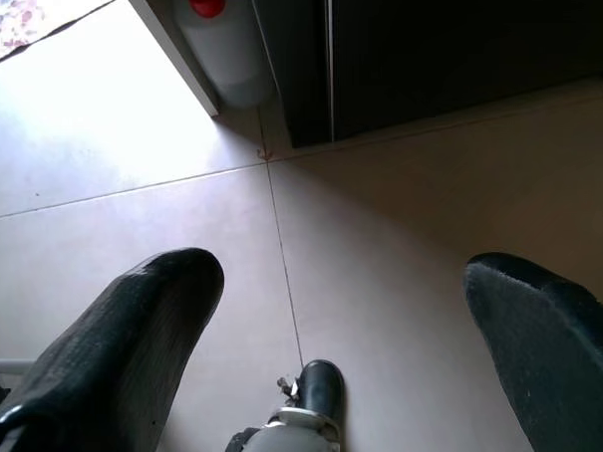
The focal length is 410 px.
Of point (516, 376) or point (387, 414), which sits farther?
point (387, 414)

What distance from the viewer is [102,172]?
72.0 centimetres

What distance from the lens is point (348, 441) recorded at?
60.9cm

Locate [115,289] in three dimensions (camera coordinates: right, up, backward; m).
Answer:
(-0.033, -0.011, -0.072)

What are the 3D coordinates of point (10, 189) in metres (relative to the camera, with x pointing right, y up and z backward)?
(-0.534, 0.067, -0.738)

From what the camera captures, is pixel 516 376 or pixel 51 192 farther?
pixel 51 192

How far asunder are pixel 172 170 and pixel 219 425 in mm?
430

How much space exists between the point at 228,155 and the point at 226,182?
48 mm

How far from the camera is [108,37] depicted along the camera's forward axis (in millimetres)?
758

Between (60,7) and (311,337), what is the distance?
786 millimetres

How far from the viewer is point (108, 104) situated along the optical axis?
0.74 metres

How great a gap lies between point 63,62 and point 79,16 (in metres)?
0.10

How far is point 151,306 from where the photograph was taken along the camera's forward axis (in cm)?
6.9

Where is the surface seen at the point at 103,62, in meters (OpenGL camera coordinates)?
(-0.373, 0.309, -0.751)

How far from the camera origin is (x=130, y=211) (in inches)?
27.70

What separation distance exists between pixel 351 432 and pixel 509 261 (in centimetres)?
61.0

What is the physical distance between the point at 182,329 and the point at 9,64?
3.084 ft

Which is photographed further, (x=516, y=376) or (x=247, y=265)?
(x=247, y=265)

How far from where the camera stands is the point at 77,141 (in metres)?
0.73

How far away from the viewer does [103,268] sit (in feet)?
2.28

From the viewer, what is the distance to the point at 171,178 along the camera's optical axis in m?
0.70
